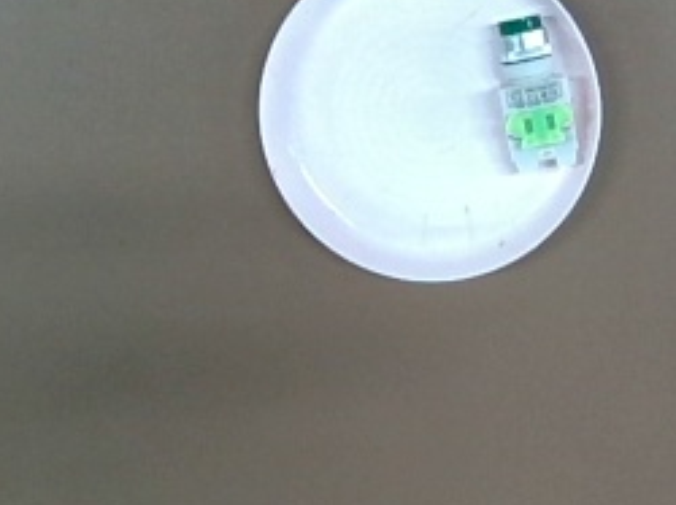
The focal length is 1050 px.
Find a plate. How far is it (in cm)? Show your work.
Position in the image: (382, 120)
Edges: (260, 112), (601, 112)
Size in the image = 601 − 260 = 341 px
Actual size ≈ 18.7 cm
Depth = focal length × actual size / size in the image = 1050 × 18.7 / 341 = 57.6 cm
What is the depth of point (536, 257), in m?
0.598
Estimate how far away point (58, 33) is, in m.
0.575
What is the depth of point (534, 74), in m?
0.553
